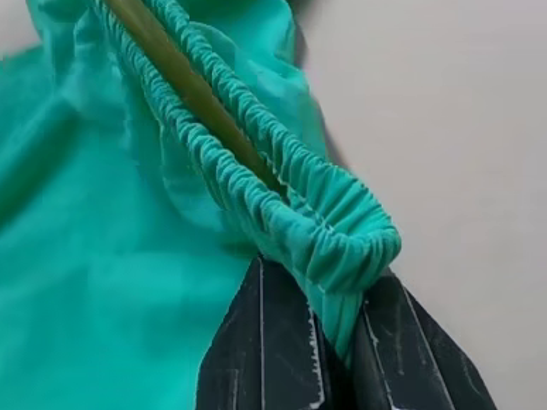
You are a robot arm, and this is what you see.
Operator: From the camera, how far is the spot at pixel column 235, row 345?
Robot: 6.5 cm
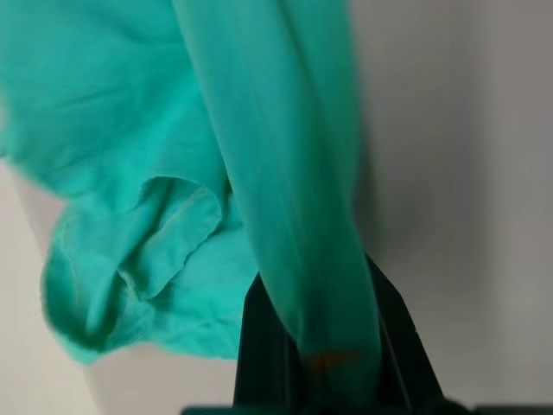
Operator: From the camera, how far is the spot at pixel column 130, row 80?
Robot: 12.9 cm
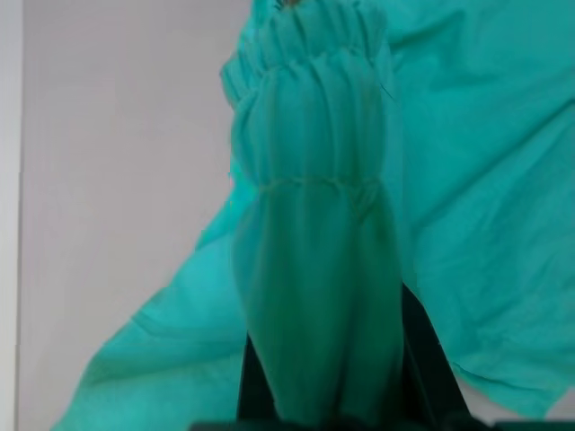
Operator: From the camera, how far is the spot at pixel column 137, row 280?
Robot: 20.5 cm
